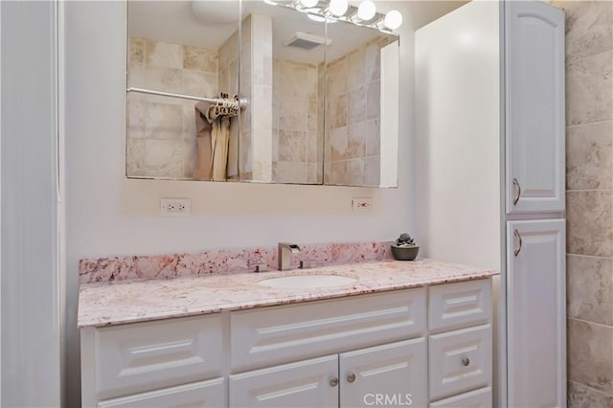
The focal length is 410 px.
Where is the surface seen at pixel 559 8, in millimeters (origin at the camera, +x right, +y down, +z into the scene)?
(1294, -1001, 2094)

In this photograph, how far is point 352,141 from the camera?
200 centimetres

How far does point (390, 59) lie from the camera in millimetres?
2121

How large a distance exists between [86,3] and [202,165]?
0.75 metres

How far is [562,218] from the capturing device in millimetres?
2049

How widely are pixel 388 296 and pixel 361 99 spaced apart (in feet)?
3.32

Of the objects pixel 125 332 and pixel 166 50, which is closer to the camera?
pixel 125 332

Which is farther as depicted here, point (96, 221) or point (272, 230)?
point (272, 230)

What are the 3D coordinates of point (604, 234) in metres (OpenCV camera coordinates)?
(1.42, 0.14, 1.95)

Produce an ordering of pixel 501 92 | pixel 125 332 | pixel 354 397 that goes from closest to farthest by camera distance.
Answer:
pixel 125 332 < pixel 354 397 < pixel 501 92

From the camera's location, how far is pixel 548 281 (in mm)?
1972

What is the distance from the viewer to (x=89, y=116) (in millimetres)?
1559

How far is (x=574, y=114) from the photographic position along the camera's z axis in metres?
2.05

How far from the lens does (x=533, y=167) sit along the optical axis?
191cm

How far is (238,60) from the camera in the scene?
1742 millimetres

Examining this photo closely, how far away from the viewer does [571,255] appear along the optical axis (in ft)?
6.81

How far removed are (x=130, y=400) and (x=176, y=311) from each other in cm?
26

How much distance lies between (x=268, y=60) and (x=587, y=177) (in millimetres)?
1635

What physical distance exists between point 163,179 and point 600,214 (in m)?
2.01

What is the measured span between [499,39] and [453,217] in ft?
2.77

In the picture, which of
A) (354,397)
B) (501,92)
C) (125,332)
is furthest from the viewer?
(501,92)

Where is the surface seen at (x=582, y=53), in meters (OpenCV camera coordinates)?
(1.35, -0.74, 2.01)

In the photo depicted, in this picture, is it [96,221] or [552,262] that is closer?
[96,221]
